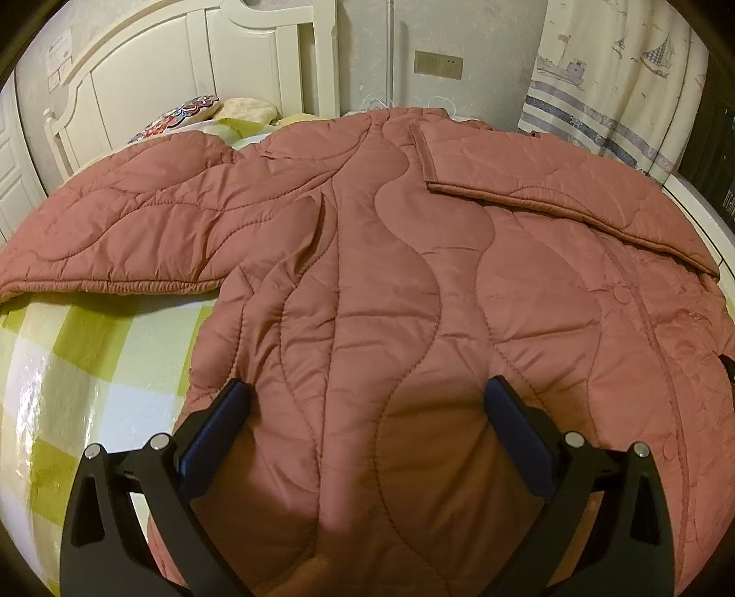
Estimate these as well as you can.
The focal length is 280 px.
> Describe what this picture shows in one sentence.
A dusty-pink quilted jacket is spread out on a bed with green and white checked bedding and a white headboard, with a two-fingered black gripper in the foreground.
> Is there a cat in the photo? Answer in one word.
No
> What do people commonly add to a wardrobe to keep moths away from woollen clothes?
Mothballs or cedar blocks
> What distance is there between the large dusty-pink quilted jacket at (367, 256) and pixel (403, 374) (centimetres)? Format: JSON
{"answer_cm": 5.8}
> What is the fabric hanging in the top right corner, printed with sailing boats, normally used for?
It is a curtain, used to cover a window for privacy and to block light.
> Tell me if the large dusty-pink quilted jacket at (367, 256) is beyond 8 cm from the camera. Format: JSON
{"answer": true}
